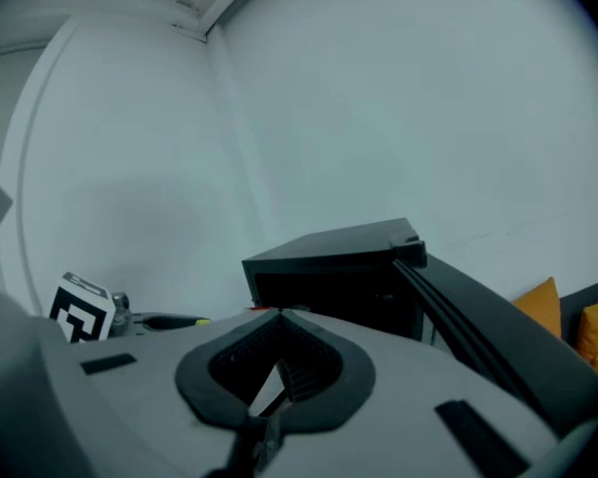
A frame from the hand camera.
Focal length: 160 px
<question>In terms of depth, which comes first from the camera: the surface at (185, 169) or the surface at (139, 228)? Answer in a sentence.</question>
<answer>That's the surface at (139, 228).</answer>
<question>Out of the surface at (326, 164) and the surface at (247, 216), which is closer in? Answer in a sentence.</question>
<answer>The surface at (326, 164) is nearer.</answer>
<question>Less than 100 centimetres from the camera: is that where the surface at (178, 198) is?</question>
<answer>yes</answer>
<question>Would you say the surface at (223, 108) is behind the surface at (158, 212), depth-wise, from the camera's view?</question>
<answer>yes</answer>
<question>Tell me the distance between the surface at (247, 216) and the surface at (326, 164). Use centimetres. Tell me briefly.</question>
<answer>About 43.6 centimetres, straight-line.</answer>
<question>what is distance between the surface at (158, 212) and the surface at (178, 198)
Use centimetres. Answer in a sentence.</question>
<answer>It comes to 10.3 centimetres.</answer>
